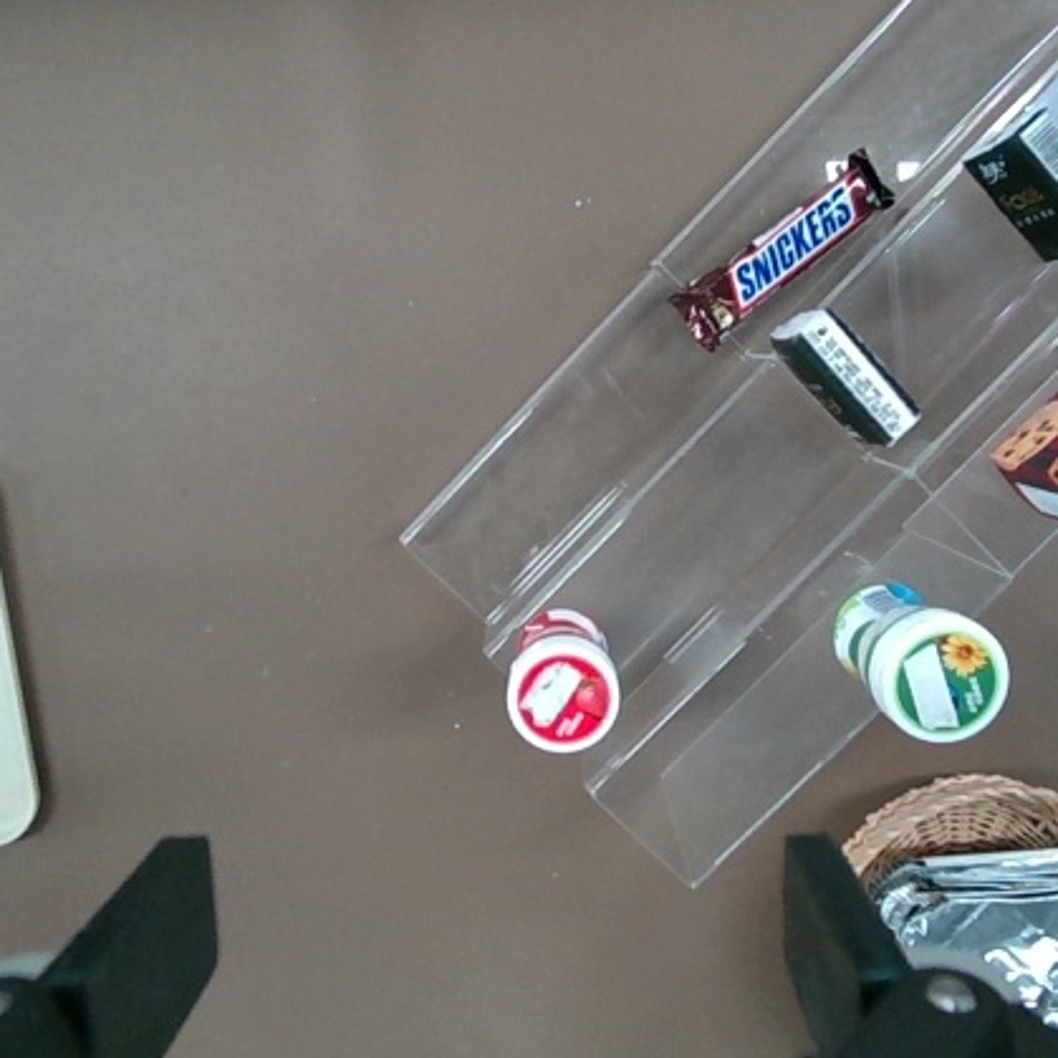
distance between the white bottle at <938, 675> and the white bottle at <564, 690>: 15.0 centimetres
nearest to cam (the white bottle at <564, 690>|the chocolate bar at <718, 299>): the white bottle
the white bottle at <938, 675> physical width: 4.6 centimetres
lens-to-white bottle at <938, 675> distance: 37.5 centimetres
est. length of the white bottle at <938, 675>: 7.9 centimetres
